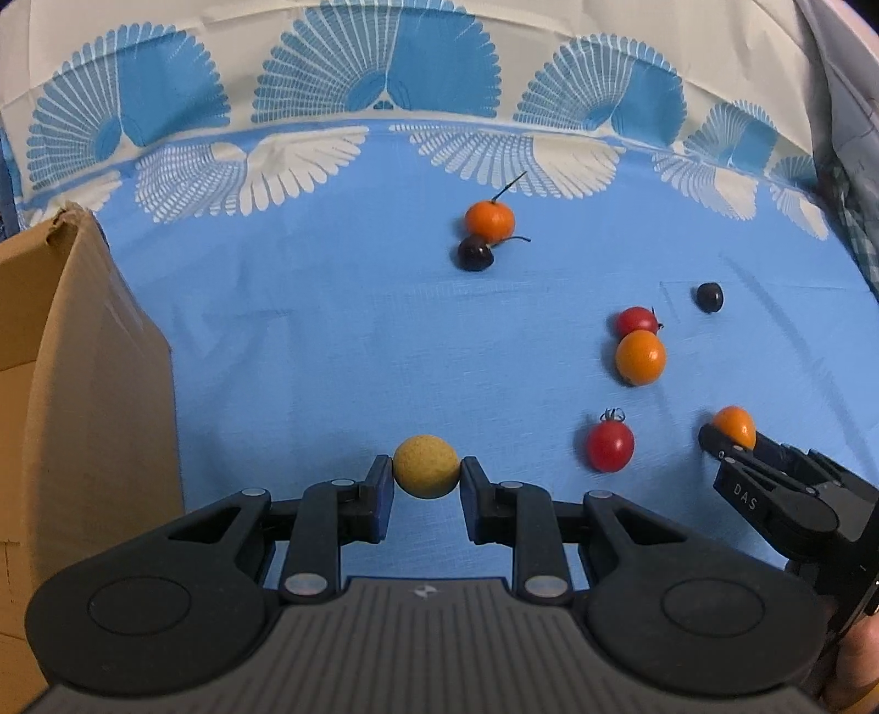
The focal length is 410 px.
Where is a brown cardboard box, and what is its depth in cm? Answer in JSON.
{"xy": [82, 385], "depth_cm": 12.1}
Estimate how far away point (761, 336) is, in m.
0.308
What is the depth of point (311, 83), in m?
0.335
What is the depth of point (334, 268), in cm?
28.8
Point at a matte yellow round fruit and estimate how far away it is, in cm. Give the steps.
Location: (426, 459)
Endpoints: (426, 434), (426, 498)
Span in pixels = 498 − 434 = 64 px
True span ≈ 2.3 cm
Distance from the camera = focal length × true span / span in pixels = 410 × 2.3 / 64 = 14.7 cm
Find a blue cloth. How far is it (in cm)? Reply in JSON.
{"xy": [330, 358], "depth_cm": 25.5}
